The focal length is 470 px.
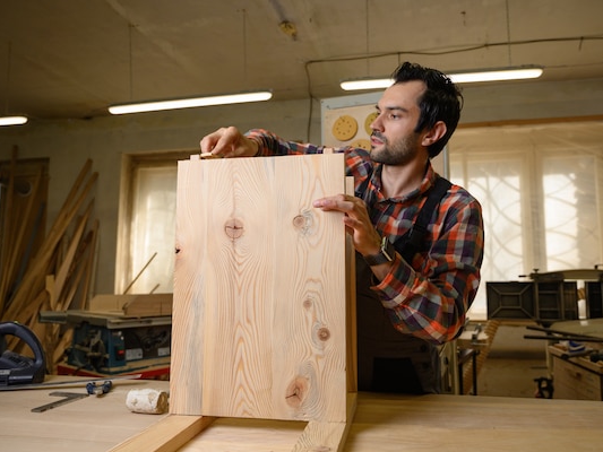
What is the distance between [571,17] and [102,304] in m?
5.33

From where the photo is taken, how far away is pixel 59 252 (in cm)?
698

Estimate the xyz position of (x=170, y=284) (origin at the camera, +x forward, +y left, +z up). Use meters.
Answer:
(6.92, 1.93, -0.86)

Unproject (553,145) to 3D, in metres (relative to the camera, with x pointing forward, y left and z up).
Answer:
(6.09, -3.33, 1.07)

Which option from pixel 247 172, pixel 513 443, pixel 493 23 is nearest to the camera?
pixel 513 443

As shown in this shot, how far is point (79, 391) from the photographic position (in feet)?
4.61

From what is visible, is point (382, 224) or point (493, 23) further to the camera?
point (493, 23)

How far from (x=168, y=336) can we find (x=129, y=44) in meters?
3.57

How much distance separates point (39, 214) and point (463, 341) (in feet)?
22.7

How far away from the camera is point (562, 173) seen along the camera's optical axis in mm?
6046

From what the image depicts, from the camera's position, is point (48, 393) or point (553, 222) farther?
point (553, 222)

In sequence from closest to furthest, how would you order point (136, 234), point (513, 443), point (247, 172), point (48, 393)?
point (513, 443) < point (247, 172) < point (48, 393) < point (136, 234)

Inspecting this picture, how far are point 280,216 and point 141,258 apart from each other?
6.62 metres

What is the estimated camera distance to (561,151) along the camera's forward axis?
6.06 m

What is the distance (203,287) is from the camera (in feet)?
3.63

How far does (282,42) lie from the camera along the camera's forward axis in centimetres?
533

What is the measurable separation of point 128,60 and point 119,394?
17.6 feet

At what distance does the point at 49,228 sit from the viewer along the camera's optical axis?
752 cm

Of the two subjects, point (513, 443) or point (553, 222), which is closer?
point (513, 443)

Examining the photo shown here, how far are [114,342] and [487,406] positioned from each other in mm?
2730

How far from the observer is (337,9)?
4664 millimetres

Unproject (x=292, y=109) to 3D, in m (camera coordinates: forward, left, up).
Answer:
(6.88, 0.13, 1.72)

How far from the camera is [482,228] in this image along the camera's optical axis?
1.42 meters
